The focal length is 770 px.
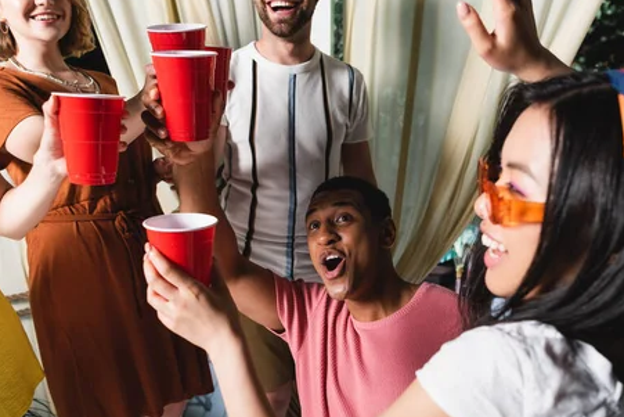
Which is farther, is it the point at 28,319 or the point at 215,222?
the point at 28,319

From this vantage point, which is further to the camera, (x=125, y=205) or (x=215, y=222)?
(x=125, y=205)

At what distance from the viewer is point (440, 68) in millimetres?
2291

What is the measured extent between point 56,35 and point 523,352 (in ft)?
4.61

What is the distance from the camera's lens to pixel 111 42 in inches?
90.6

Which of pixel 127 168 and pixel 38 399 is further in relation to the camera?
pixel 38 399

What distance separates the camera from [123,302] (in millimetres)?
1865

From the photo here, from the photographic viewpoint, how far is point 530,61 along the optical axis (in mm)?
1408

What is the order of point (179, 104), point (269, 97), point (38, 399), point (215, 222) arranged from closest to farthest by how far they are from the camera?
point (215, 222) < point (179, 104) < point (269, 97) < point (38, 399)

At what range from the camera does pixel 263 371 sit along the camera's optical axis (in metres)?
2.13

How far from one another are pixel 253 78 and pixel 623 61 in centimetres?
192

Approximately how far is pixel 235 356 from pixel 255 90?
1154 millimetres

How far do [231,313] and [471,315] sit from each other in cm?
46

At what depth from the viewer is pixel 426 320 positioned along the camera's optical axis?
1491 mm

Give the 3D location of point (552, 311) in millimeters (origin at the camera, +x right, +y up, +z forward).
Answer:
(283, -120, 893)

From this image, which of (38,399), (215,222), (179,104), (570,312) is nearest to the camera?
(570,312)

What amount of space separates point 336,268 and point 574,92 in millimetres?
695

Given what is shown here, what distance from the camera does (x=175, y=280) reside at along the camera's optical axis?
104 centimetres

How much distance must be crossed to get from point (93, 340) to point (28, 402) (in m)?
0.20

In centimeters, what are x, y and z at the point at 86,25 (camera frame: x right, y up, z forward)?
(-57, 46, 198)

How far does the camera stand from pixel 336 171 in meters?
2.12

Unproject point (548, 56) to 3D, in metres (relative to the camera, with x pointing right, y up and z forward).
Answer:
(0.44, 0.28, 1.42)

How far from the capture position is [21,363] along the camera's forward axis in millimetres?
1703
